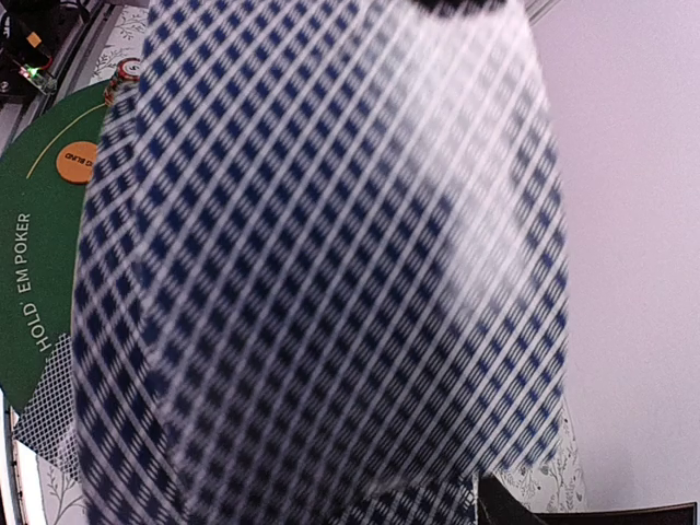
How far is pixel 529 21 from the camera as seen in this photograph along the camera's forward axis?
613 millimetres

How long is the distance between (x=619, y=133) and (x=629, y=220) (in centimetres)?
14.8

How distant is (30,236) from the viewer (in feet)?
0.723

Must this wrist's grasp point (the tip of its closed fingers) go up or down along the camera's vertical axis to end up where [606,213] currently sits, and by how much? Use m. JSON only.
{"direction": "up", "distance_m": 0.129}

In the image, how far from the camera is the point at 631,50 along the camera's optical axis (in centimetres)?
45.1

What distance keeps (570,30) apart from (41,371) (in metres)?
0.906

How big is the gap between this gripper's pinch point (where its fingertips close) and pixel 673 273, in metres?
0.584

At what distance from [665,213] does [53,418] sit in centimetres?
75.3

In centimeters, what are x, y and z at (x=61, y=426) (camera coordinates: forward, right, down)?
(18.1, -19.7, 11.2)

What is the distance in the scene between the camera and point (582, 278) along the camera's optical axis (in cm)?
54.5

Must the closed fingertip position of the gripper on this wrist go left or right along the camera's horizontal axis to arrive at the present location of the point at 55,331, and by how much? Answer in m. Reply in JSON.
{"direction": "left", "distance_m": 0.218}

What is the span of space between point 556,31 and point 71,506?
3.135ft

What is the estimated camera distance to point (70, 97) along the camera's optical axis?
0.936ft

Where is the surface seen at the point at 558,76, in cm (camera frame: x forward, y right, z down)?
(57.7, 39.5, -35.3)

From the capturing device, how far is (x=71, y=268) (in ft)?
0.768

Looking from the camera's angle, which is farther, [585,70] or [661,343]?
[585,70]

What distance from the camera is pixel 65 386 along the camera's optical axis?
7.64 inches

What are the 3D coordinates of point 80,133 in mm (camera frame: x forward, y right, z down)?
(279, -263, -122)

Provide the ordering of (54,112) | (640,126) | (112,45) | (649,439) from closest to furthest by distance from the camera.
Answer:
(54,112) < (112,45) < (649,439) < (640,126)

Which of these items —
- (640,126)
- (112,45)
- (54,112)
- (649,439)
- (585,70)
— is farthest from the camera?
(585,70)

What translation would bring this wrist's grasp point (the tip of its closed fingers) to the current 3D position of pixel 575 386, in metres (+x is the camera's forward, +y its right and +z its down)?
(0.439, 0.381, 0.164)

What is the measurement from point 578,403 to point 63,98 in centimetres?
83.6

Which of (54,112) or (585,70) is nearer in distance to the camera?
(54,112)

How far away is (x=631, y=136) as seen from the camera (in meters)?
0.472

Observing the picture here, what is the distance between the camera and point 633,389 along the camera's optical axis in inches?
17.63

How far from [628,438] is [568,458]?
10.8cm

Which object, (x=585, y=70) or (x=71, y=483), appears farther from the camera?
(x=585, y=70)
